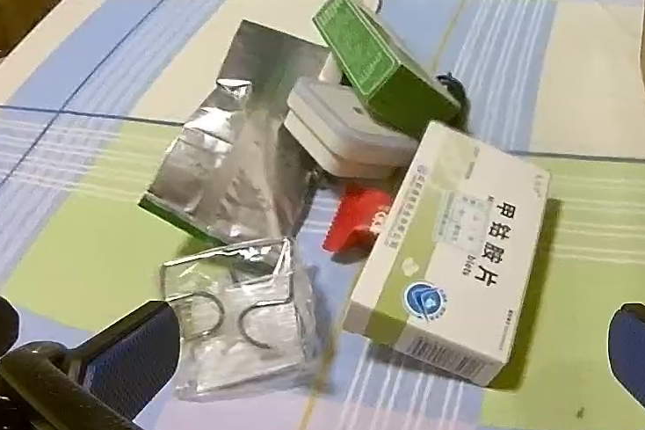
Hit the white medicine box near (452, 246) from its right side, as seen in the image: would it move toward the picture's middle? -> yes
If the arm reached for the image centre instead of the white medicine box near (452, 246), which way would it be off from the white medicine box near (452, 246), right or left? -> left
